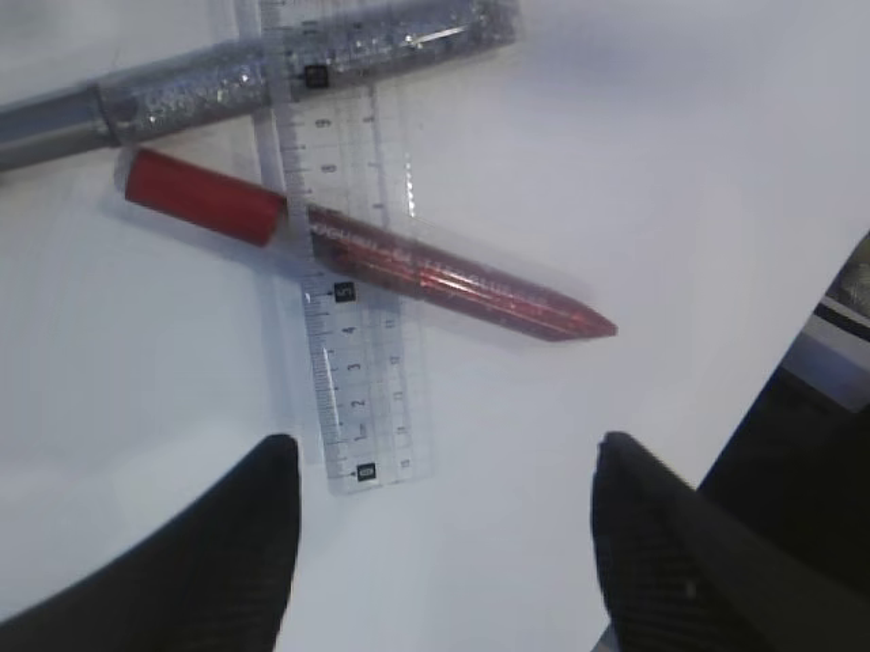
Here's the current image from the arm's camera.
Q1. how far do the fingers have to go forward to get to the ruler seen at (347, 341)
[a] 0.038m [b] 0.015m [c] 0.062m [d] 0.024m
A1. c

Q2. In this wrist-cam shot, is the ruler seen at (347, 341) right of the fingers?
[a] No [b] Yes
A2. a

